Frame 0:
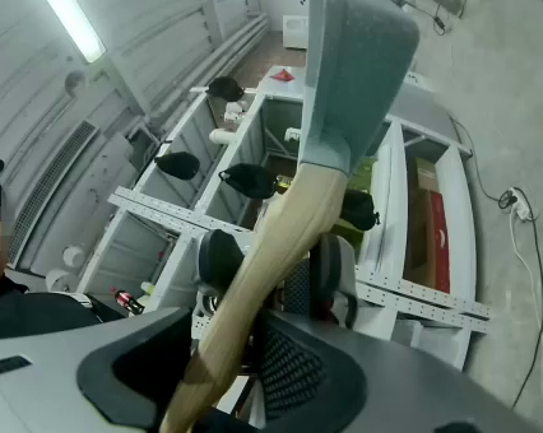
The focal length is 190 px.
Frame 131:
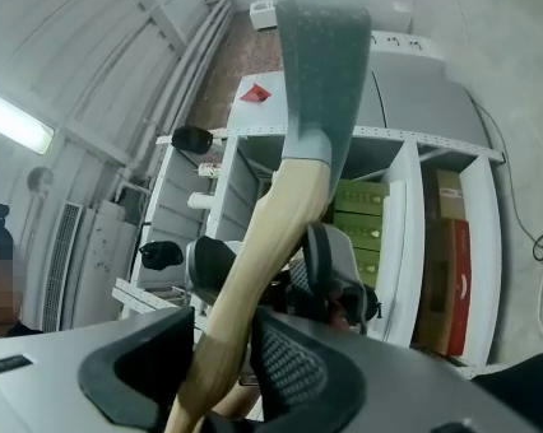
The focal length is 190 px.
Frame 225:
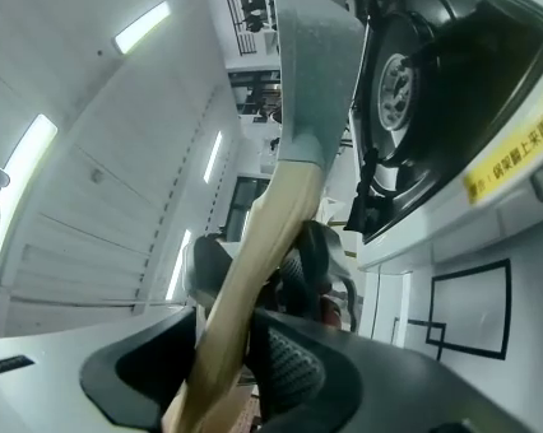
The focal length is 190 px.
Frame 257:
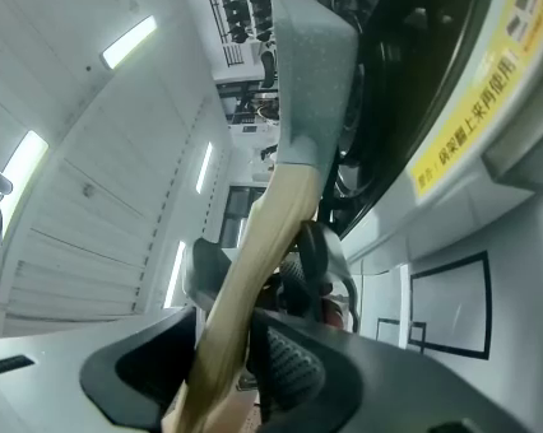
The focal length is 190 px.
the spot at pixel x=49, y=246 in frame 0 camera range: 84 cm
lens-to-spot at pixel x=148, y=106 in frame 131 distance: 186 cm
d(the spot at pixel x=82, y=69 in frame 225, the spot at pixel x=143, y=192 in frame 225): 174 cm
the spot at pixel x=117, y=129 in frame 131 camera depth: 151 cm
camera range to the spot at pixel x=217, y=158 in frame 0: 168 cm
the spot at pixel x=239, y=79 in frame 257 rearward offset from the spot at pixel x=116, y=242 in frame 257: 223 cm
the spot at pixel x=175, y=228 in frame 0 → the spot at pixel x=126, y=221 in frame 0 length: 39 cm
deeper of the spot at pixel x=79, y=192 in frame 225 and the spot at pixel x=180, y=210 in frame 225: The spot at pixel x=180, y=210 in frame 225
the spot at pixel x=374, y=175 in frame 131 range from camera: 121 cm
